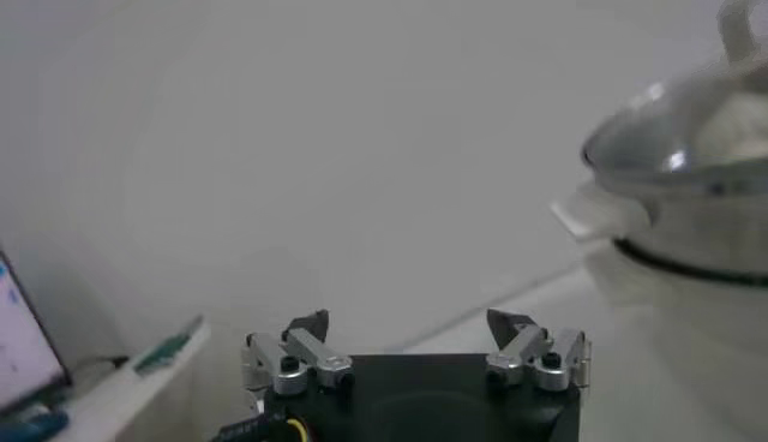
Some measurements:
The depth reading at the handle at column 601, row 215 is 27.1 centimetres.
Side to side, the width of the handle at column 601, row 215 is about 6.4 centimetres.
